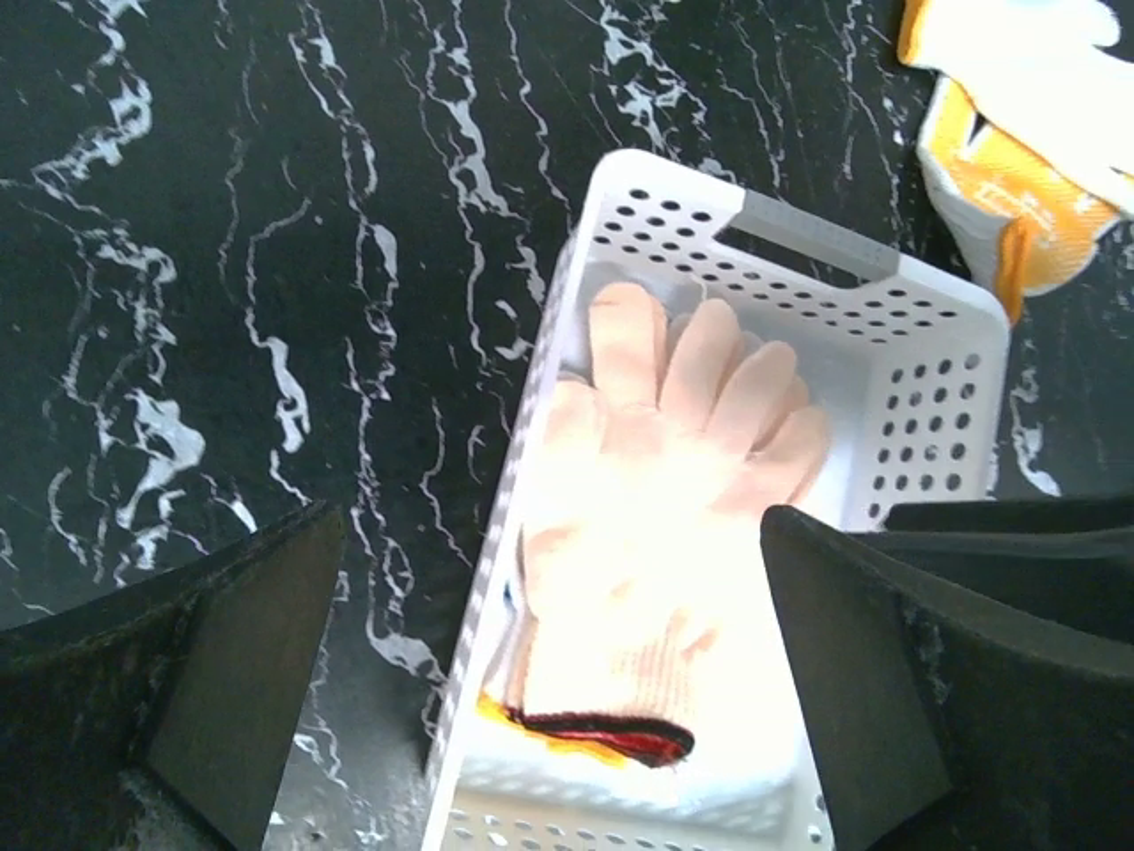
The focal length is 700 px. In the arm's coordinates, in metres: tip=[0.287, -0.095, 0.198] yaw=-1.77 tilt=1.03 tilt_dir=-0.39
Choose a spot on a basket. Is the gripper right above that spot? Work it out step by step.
Basket: at (904, 353)
Spot straight below the gripper: (436, 521)
Error right in the picture ~ 0.240 m
Error up in the picture ~ 0.089 m
Picture right, in the arm's axes = (cos(yaw), sin(yaw)) = (cos(-1.77), sin(-1.77)) = (-0.198, -0.980)
Picture up, in the arm's axes = (-sin(yaw), cos(yaw)) = (0.980, -0.198)
Move = error right * picture right + error up * picture up = 0.240 * (-0.198, -0.980) + 0.089 * (0.980, -0.198) = (0.040, -0.253) m
Target = tip + move = (0.287, -0.095) + (0.040, -0.253) = (0.327, -0.348) m
Distance to move = sqrt(0.040**2 + (-0.253)**2) = 0.256 m
Lined up (within 0.02 m)? 0.256 >= 0.02, so no
